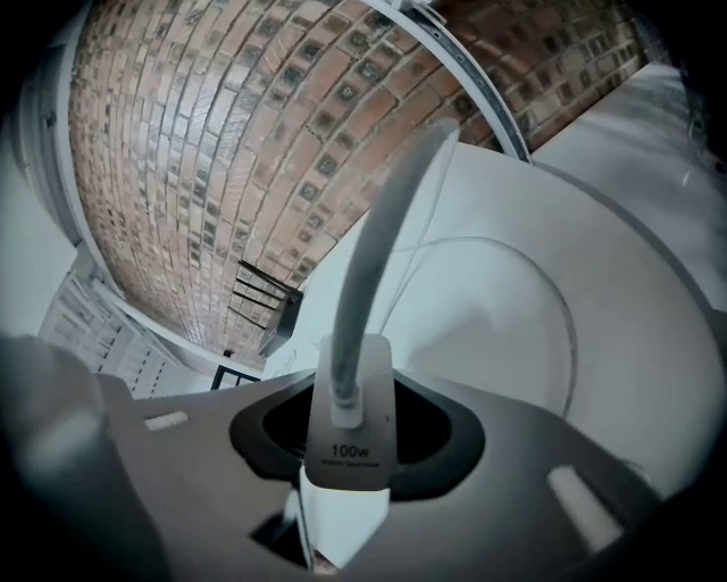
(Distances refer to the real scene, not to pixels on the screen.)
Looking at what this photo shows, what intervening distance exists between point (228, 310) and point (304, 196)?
833 mm

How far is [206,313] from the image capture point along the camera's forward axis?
87.0cm

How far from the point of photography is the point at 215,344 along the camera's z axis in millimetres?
1333

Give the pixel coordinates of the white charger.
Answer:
(348, 452)

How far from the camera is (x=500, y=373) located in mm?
76

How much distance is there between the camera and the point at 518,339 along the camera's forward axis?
77 millimetres

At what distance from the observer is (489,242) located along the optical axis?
120mm

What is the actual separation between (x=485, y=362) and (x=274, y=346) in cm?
53.6

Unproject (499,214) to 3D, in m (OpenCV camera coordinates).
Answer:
(0.119, -0.064, 0.121)

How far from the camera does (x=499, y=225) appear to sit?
0.386 feet

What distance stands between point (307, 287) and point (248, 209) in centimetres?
29.6

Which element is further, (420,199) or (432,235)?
(420,199)

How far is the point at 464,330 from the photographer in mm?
108

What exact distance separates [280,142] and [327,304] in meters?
0.38

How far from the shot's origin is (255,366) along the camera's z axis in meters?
1.41

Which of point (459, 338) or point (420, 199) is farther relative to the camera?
point (420, 199)

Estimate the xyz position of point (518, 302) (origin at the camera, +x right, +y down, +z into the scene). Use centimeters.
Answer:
(9.6, 1.0, 8.6)

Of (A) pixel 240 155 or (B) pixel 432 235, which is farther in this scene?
(A) pixel 240 155
